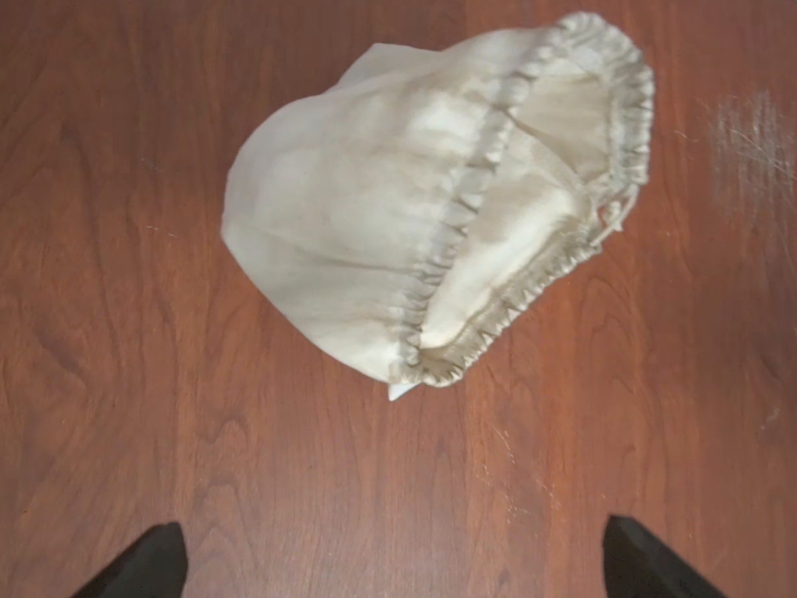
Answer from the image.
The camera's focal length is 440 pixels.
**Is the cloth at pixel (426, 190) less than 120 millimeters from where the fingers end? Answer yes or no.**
yes

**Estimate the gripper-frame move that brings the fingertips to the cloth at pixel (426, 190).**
9 millimeters to the right, then 52 millimeters up, then 68 millimeters forward

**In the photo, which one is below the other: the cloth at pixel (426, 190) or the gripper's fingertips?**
the gripper's fingertips

